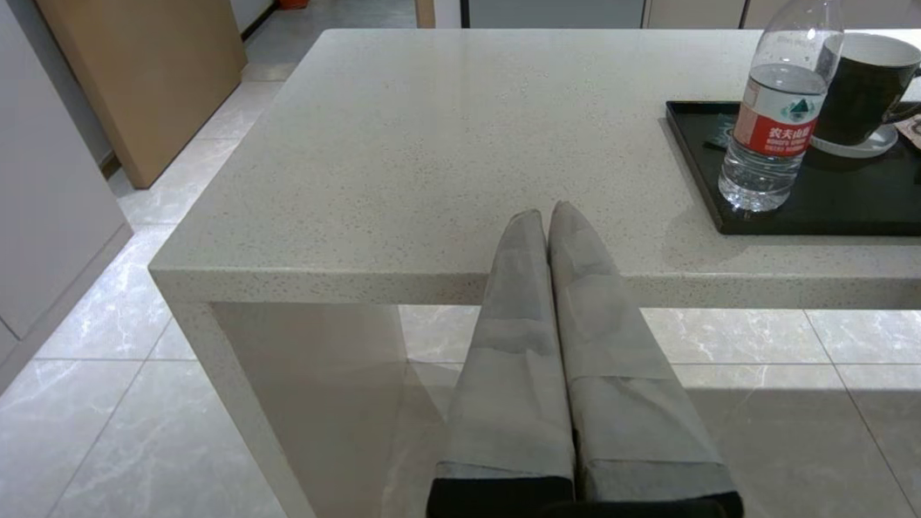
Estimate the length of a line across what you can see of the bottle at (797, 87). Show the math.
Actual size ≈ 6.4 cm
Endpoints: (749, 70), (825, 97)
Size in pixels = √((825 - 749)² + (97 - 70)²) = 81 px
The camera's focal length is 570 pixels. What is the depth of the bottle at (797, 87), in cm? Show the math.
Distance from the camera = focal length × actual size / size in pixels = 570 × 6.4 / 81 = 45.0 cm
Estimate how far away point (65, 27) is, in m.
1.730
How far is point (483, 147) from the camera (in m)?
0.638
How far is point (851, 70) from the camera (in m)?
0.569
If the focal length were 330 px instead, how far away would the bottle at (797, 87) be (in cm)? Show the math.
Distance from the camera = focal length × actual size / size in pixels = 330 × 6.4 / 81 = 26.1 cm
